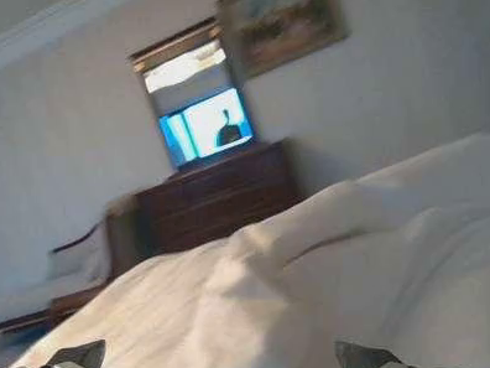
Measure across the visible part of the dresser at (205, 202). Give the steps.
Real span ≈ 111.2 cm
Edge pixels: (148, 224), (292, 171)
Span in the image = √((292 − 148)² + (224 − 171)²) = 153 px
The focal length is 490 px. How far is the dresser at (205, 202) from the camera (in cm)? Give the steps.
Depth = focal length × real span / span in the image = 490 × 111.2 / 153 = 356.1 cm
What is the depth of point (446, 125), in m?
3.355
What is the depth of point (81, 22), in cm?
382.6
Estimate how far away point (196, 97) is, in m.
3.727
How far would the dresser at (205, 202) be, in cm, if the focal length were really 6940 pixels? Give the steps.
Depth = focal length × real span / span in the image = 6940 × 111.2 / 153 = 5044.0 cm
